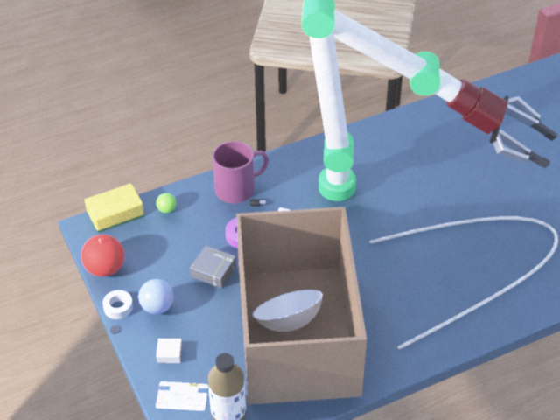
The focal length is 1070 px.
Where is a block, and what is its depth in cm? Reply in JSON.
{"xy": [169, 351], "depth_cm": 193.3}
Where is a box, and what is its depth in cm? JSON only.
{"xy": [213, 266], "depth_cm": 205.7}
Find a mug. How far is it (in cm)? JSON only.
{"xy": [238, 178], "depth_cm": 215.7}
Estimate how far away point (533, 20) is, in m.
3.848
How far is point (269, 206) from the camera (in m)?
2.201
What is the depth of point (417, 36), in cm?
379.2
